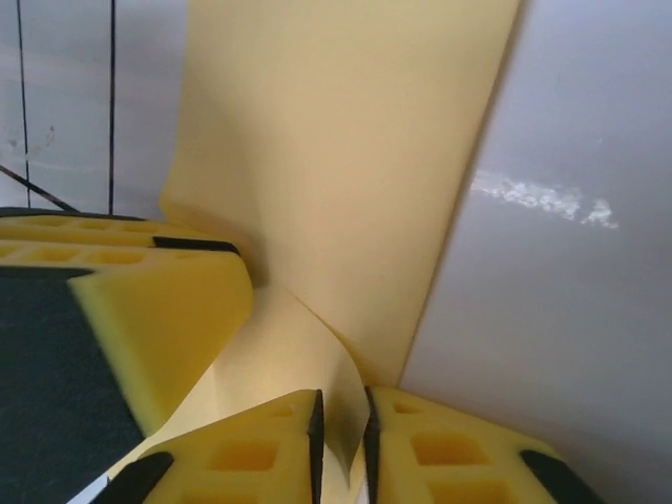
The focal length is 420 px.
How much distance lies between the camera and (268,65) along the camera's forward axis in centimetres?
10.2

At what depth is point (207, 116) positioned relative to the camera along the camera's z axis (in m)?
0.119

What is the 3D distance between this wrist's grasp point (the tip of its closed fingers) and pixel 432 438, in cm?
2.8

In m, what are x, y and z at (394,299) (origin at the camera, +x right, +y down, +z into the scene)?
(0.012, 0.009, 0.088)

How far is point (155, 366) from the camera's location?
81 mm

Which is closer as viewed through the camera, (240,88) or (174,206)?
(240,88)

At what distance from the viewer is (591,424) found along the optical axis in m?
0.067

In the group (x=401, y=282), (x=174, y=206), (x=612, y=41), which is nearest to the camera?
(x=612, y=41)

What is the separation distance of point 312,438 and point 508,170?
5.7 cm

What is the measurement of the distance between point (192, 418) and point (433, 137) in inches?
4.96

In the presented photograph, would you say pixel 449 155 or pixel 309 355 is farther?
pixel 309 355

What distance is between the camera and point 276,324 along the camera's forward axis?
11.2cm

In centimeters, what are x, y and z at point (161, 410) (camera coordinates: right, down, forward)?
(-3.5, 3.1, 8.2)

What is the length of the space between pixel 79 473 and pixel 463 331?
79 millimetres

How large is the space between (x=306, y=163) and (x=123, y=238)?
0.051 metres

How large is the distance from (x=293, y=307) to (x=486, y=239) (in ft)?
0.172

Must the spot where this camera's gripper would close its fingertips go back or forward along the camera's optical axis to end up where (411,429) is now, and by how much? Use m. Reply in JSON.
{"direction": "back", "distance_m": 0.024}

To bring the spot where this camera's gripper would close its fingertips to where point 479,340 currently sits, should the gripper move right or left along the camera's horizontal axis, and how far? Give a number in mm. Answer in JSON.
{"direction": "right", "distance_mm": 25}

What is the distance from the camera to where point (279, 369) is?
0.113 m

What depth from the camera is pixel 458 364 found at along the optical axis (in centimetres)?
8.1

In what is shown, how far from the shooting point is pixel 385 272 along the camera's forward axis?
0.088 m

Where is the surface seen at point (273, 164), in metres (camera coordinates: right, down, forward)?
(-0.016, -0.023, 0.105)

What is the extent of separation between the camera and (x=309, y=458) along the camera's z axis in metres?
0.068

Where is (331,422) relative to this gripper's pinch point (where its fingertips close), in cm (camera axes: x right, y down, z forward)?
(-0.3, 0.6, 0.7)

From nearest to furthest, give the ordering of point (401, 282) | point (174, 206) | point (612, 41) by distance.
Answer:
point (612, 41) → point (401, 282) → point (174, 206)

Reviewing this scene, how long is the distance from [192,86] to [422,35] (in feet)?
0.245

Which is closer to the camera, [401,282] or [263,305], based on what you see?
[401,282]
